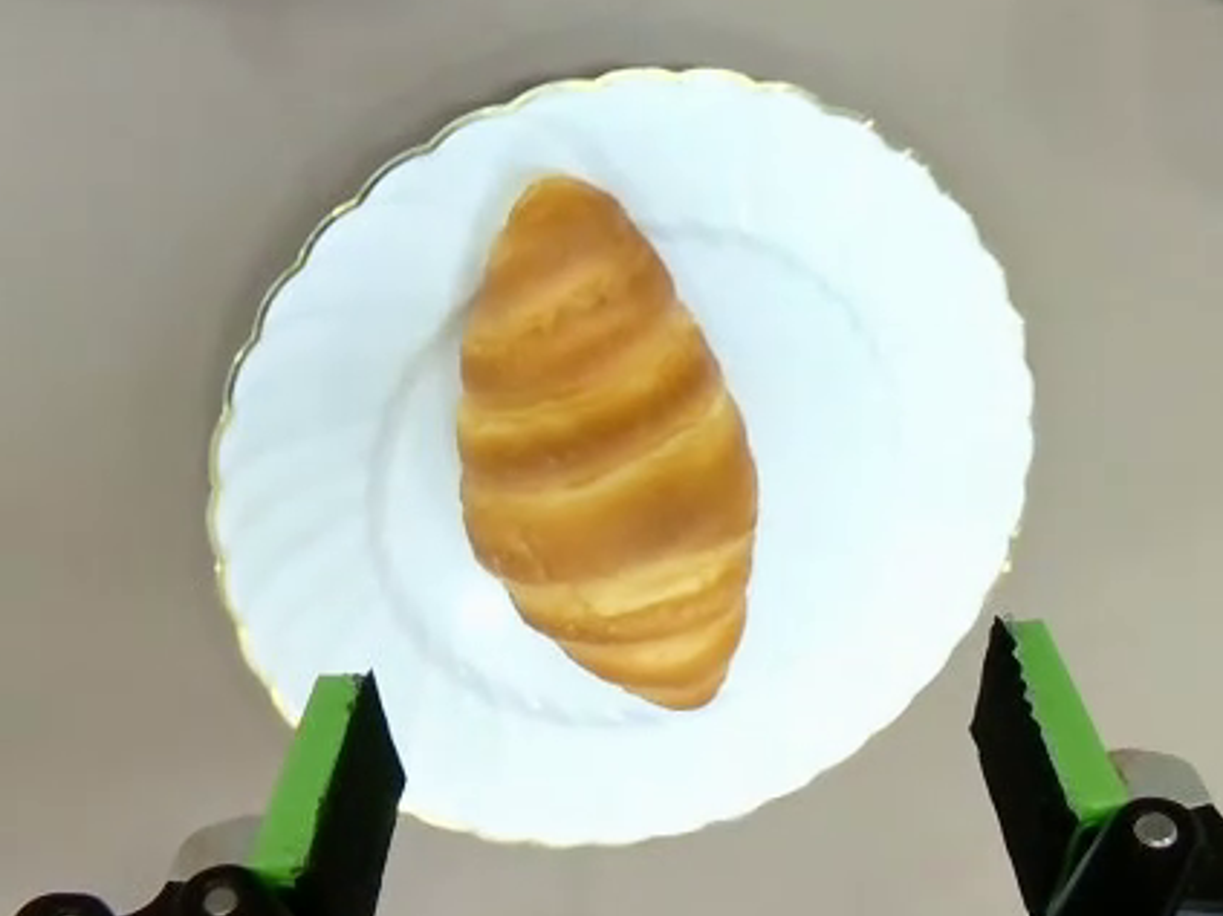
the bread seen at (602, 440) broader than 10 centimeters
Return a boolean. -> False
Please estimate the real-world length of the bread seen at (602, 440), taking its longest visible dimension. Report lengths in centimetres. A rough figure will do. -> 12 centimeters
